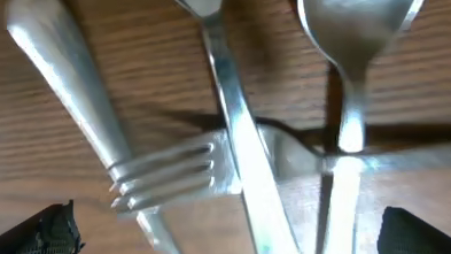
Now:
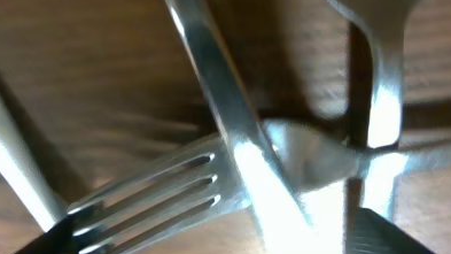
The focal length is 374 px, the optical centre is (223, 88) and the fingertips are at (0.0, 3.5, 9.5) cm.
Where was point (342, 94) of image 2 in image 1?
[322, 119]
